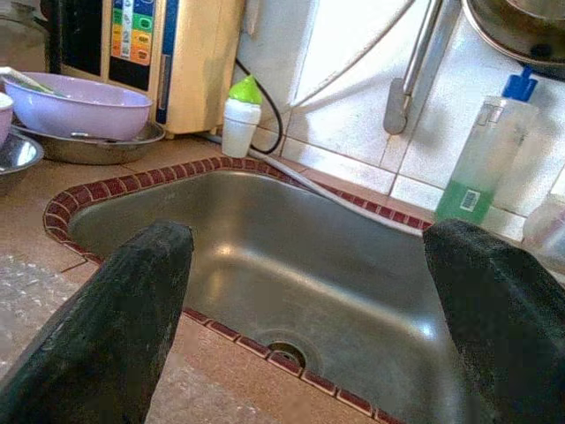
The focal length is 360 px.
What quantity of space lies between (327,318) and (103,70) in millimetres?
456

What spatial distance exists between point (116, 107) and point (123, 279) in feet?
1.100

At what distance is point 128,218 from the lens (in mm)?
359

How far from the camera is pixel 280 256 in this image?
20.68 inches

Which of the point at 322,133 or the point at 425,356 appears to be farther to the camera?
the point at 322,133

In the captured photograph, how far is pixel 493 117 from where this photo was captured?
1.385 feet

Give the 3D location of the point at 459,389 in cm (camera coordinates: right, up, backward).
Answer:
(19.1, -19.5, -37.8)

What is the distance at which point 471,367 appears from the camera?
0.265ft

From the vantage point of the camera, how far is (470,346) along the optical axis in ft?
0.263

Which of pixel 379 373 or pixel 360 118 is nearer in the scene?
pixel 379 373

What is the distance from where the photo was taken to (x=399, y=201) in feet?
1.718

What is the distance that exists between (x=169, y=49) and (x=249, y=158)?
0.178 metres

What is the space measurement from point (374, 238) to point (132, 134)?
1.044ft

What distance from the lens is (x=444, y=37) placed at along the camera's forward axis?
18.16 inches

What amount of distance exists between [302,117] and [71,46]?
1.135 ft

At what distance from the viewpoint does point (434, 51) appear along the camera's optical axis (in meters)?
0.466

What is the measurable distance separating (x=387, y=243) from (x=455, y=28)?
0.292m

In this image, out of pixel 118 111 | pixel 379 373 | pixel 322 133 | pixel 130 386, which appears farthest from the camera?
pixel 322 133

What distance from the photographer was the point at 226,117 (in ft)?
1.622

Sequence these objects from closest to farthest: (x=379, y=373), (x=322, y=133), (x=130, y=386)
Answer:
(x=130, y=386), (x=379, y=373), (x=322, y=133)

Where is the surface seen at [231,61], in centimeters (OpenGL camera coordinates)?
(-7.9, 22.9, -55.7)

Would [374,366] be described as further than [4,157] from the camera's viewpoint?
Yes

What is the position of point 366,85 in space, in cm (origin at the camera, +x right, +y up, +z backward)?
(12.4, 17.8, -51.7)
